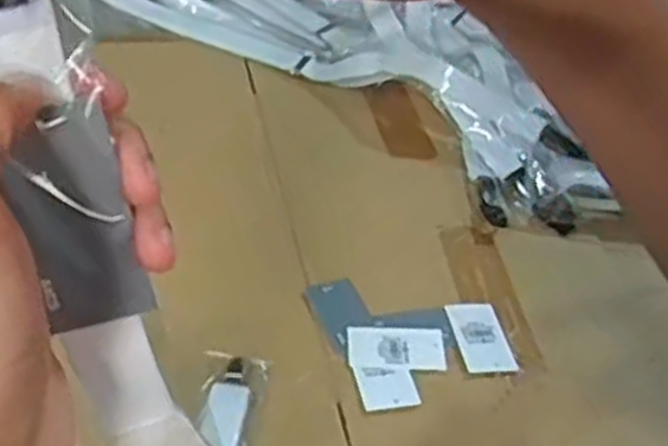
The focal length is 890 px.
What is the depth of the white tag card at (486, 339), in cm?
67.9
